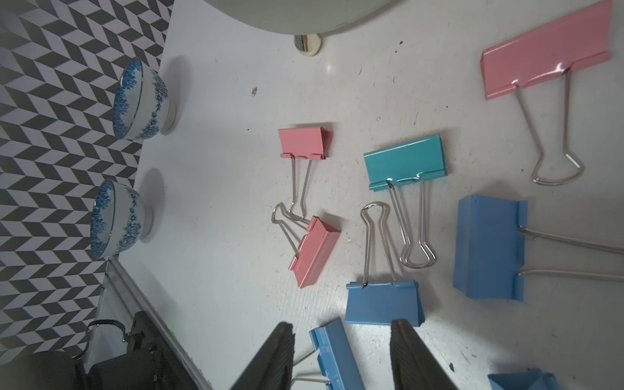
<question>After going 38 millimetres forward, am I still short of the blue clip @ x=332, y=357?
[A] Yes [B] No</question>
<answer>B</answer>
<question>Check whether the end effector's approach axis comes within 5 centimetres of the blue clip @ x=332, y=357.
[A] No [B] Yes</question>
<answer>A</answer>
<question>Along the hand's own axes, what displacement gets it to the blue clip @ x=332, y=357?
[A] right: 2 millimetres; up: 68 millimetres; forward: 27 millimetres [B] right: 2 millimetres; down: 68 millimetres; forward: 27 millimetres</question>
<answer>B</answer>
